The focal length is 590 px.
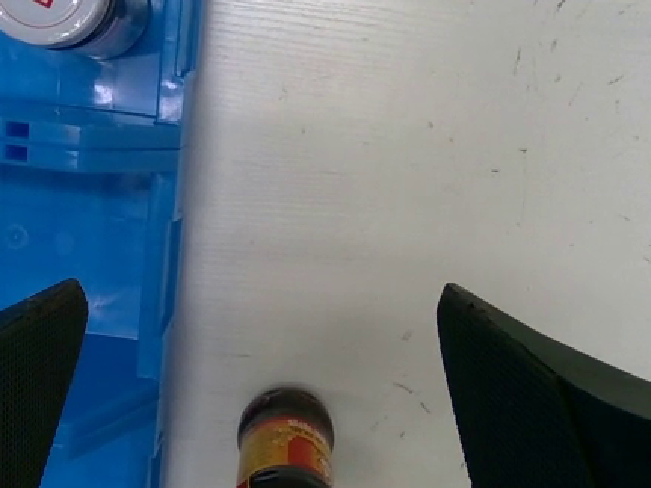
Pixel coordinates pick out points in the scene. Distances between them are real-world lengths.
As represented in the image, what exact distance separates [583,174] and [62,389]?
0.36m

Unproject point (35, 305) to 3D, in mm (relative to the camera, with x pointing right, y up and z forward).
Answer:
(-61, -13, 120)

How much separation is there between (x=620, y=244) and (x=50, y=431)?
1.259 ft

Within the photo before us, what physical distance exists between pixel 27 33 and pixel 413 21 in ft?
0.73

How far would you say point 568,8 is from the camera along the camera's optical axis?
371 mm

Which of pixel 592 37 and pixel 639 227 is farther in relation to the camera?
pixel 639 227

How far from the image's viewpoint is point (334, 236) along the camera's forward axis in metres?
0.40

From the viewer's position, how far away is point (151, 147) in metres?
0.30

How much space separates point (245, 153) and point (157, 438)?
0.19 m

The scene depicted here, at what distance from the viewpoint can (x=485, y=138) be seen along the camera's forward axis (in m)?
0.39

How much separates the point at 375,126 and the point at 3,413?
0.31 metres

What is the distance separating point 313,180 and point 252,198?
0.135 feet

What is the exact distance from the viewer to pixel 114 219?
38.2 centimetres

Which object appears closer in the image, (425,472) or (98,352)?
(98,352)

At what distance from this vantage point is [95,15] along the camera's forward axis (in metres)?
0.27

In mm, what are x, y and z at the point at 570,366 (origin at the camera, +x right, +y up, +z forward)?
(38, -19, 96)

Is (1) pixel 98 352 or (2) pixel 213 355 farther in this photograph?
(2) pixel 213 355

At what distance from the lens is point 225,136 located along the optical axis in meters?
0.38

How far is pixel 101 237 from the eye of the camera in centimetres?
38.4

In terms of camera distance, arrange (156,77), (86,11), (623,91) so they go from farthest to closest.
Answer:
(623,91) → (156,77) → (86,11)

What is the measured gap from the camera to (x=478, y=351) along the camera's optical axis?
4.76 inches

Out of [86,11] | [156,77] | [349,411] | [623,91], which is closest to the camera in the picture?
[86,11]

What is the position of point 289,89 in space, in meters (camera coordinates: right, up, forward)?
(-0.023, 0.098, 0.372)
